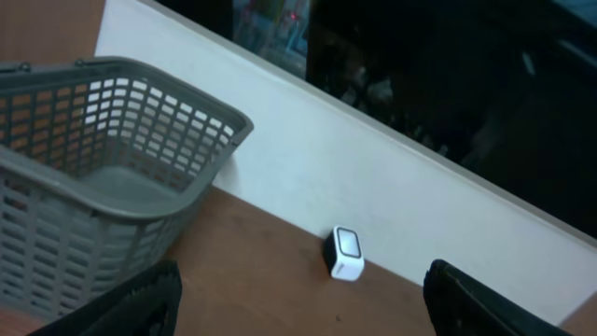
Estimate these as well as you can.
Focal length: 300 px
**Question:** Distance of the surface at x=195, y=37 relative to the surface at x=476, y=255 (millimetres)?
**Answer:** 993 millimetres

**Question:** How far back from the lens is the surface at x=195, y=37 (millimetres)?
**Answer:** 739 millimetres

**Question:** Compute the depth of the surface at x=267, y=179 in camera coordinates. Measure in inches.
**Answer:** 34.2 inches

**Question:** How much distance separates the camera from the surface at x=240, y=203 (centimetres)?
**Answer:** 87.5 centimetres

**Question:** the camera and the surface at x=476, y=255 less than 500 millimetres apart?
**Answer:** no

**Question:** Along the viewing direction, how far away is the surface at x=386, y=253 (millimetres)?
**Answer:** 931 millimetres

